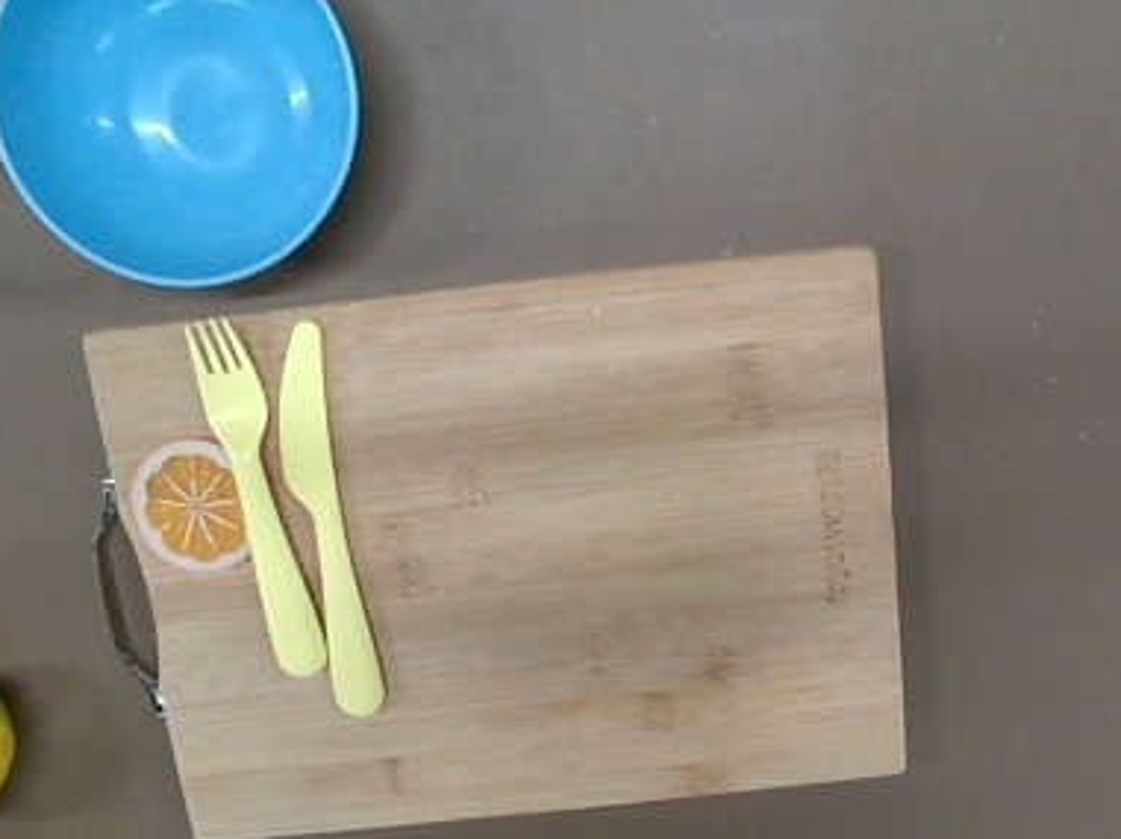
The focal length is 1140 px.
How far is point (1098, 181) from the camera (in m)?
0.468
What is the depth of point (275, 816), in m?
0.518
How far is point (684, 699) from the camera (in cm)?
50.6
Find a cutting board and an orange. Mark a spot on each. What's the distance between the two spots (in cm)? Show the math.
Cutting board: pixel (616, 475), depth ≈ 48.4 cm
Orange: pixel (192, 525), depth ≈ 48.3 cm
Difference in the image plane ≈ 18.1 cm
Depth difference = 48.4 − 48.3 = 0.1 cm
Distance = √(difference in the image plane² + depth difference²) = √(18.1² + 0.1²) = 18.1 cm
